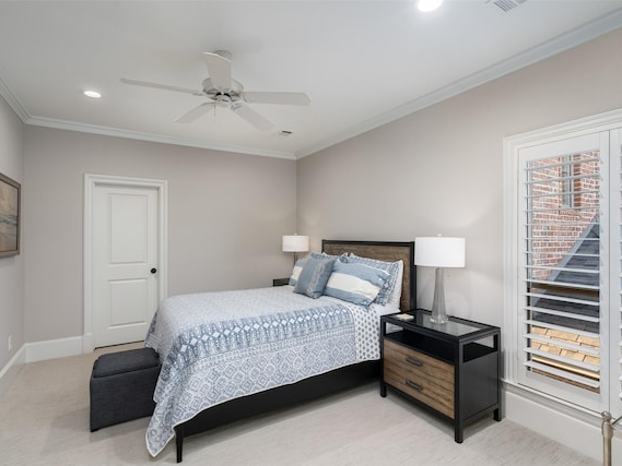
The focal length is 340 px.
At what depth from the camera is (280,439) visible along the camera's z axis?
2.35 meters

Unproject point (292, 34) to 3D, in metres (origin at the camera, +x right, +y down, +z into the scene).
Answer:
(-0.12, -1.29, 2.21)

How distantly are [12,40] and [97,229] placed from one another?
2420 millimetres

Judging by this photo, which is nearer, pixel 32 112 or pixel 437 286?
pixel 437 286

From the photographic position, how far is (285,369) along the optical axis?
8.34ft

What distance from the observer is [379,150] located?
3.82m

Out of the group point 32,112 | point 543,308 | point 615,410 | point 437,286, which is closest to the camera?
point 615,410

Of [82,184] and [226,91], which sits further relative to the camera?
[82,184]

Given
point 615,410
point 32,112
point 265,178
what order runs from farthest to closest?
1. point 265,178
2. point 32,112
3. point 615,410

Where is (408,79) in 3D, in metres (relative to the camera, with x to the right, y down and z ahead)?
(0.82, -1.29, 2.83)

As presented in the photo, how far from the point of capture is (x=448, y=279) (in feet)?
9.85

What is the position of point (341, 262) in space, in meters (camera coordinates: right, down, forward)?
(0.32, 0.31, 3.52)

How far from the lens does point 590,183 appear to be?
2.13 metres

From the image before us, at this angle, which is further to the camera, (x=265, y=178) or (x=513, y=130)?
(x=265, y=178)

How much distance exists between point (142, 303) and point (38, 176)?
1907 mm

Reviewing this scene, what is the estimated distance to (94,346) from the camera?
14.0 feet

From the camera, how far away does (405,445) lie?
2.25m

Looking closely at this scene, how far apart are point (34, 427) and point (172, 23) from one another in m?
2.99

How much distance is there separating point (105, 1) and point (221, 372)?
233cm

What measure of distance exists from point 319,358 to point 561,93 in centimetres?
257

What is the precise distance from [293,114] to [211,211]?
6.56ft

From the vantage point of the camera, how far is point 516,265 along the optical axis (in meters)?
2.48

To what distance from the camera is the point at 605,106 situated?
2.04 metres
